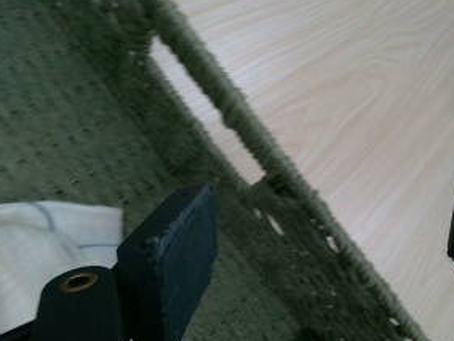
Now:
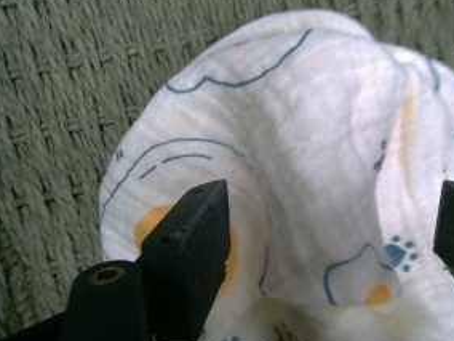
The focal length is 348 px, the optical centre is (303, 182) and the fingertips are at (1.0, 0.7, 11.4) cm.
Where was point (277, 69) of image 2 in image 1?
out of view
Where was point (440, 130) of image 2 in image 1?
[51, 254]
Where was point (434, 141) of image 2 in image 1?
[47, 266]
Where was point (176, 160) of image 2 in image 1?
out of view
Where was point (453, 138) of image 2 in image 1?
[79, 248]
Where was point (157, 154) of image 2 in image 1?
out of view
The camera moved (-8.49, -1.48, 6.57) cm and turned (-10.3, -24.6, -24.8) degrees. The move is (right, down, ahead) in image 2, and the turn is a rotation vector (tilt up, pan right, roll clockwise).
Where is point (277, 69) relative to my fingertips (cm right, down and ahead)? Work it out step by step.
Same point in image 1: out of view, so can't triangulate
Depth by eye ~ 10.5 cm
Right of the camera = (x - centre x) * depth / focal length = (277 - 303) * 10.5 / 348 = -0.8 cm
Down from the camera = (y - centre y) * depth / focal length = (69 - 182) * 10.5 / 348 = -3.4 cm
Offset = (right, down, depth) - fingertips = (-0.8, -3.4, 10.5) - (1.0, 0.7, 11.4) = (-1.8, -4.1, -0.9) cm
Would the fingertips close on that exact spot? no
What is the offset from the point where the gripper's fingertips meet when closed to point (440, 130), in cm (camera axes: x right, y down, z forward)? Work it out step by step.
Same point in image 1: (51, 254)
Lens distortion: small
Corrected for the turn = (51, 254) rotated by (10.3, 24.6, 24.8) degrees = (237, 121)
Disparity in x = 237 - 440 = -203 px
Pixels from centre = 237 - 303 = -66 px
Depth = (focal length * move right - pixels from centre * move ahead) / disparity = (348 * (-8.49) - (-66) * 6.57) / (-203) = (-2954.52 - (-433.62)) / (-203) = -2520.9 / (-203) = 12.4 cm
Right of the camera = (x - centre x) * depth / focal length = (440 - 303) * 12.4 / 348 = 4.9 cm
Down from the camera = (y - centre y) * depth / focal length = (130 - 182) * 12.4 / 348 = -1.9 cm
Offset = (right, down, depth) - fingertips = (4.9, -1.9, 12.4) - (1.0, 0.7, 11.4) = (3.9, -2.6, 1.0) cm
Would the fingertips close on that exact spot? no
